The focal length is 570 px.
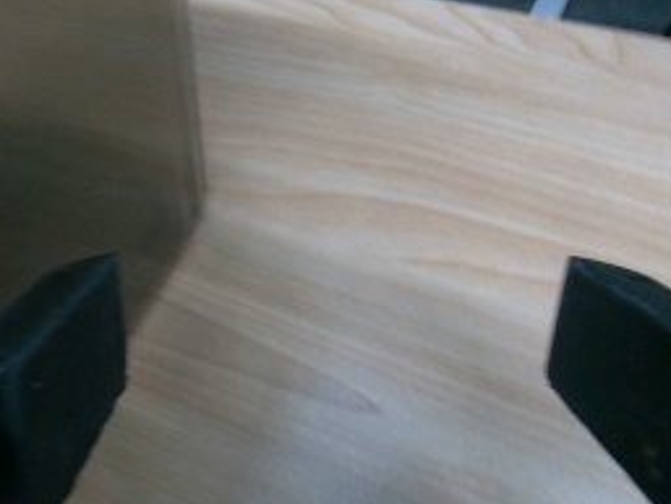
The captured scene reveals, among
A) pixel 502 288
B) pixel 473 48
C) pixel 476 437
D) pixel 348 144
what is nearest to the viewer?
pixel 476 437

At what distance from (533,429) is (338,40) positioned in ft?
0.567

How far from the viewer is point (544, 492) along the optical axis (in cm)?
13.0

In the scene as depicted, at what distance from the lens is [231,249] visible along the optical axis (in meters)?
0.173

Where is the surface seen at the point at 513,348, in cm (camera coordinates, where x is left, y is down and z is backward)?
(-4.6, 2.5, -15.2)

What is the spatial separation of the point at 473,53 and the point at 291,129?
8.3 cm

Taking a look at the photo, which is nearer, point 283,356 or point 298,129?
point 283,356

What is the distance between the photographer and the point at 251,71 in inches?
9.00

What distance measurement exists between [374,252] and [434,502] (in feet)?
0.236

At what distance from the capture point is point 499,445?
5.38 inches

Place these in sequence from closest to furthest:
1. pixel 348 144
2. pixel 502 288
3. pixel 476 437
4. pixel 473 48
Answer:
pixel 476 437
pixel 502 288
pixel 348 144
pixel 473 48

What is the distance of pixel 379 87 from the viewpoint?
221mm

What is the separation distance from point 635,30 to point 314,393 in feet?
4.880

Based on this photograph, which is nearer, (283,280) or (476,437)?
(476,437)

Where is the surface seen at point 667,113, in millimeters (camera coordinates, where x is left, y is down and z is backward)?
(-115, -48, -209)

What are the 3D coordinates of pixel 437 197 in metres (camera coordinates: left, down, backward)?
(-0.032, -0.017, -0.186)

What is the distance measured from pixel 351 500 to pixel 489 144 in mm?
127

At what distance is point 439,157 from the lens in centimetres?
19.7

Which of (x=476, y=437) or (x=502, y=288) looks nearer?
(x=476, y=437)

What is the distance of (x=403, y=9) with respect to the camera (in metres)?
0.255

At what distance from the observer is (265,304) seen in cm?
16.1

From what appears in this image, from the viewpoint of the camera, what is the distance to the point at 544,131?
0.204 metres

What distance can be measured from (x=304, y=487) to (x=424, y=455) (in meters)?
0.029
